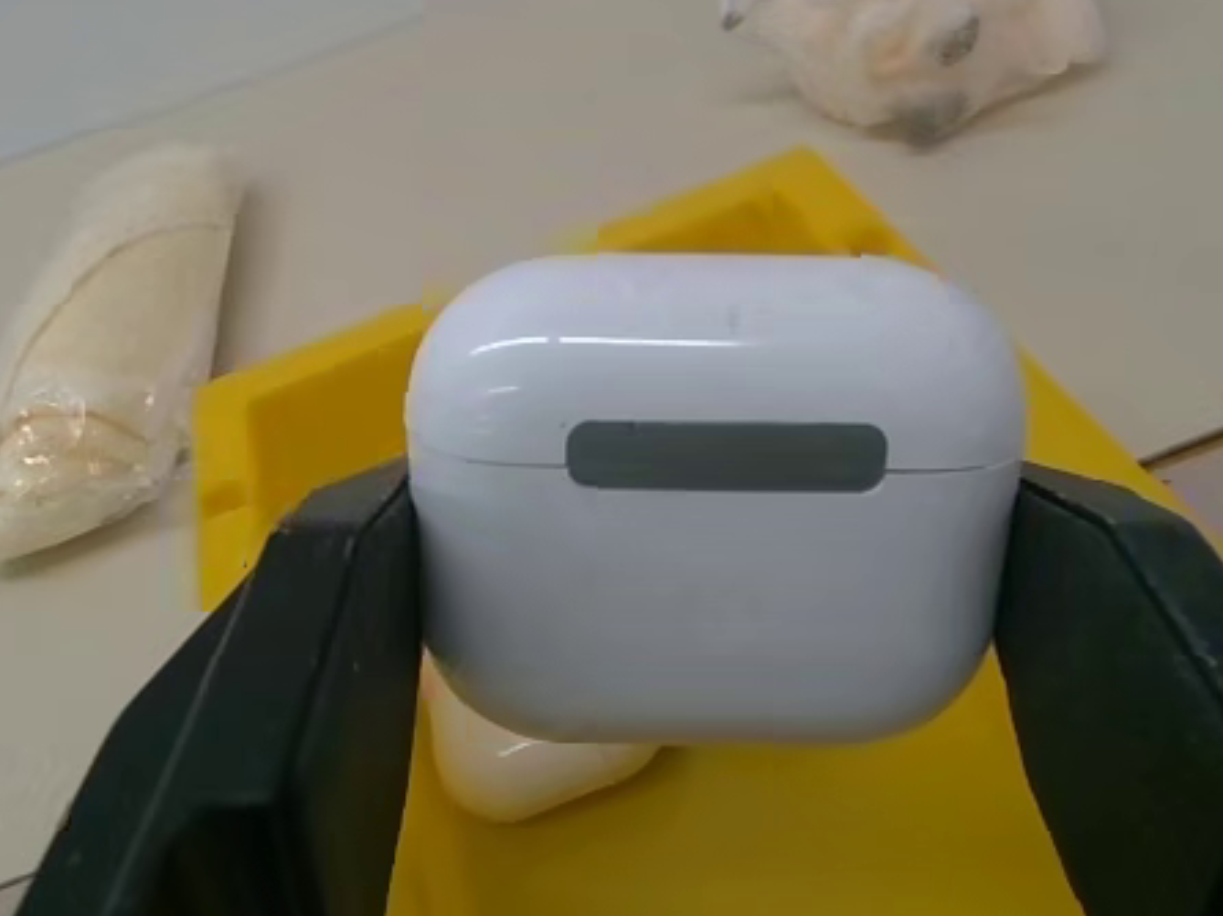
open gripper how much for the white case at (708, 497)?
1.9 inches
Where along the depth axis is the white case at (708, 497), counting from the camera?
3.3 inches
